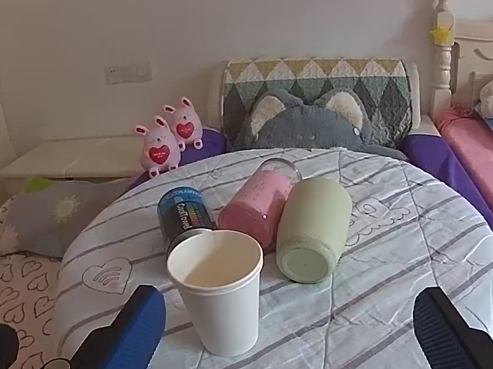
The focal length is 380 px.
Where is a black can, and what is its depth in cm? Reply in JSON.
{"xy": [183, 214], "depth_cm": 39.8}
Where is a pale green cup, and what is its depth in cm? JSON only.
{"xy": [313, 228], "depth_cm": 37.0}
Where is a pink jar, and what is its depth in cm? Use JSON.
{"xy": [255, 208], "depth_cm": 41.1}
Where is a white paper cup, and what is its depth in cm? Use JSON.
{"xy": [214, 270], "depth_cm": 29.2}
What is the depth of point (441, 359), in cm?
9.2
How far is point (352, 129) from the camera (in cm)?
115.8
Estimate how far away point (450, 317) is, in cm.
9.2
